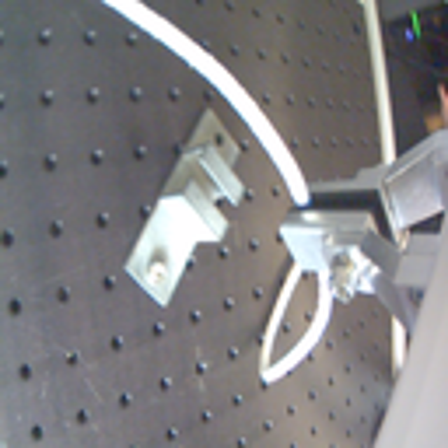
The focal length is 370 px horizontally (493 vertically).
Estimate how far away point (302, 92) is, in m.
0.281
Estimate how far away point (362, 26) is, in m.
0.343
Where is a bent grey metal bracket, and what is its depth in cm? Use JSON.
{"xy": [187, 215], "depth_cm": 19.4}
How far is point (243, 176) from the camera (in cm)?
24.2
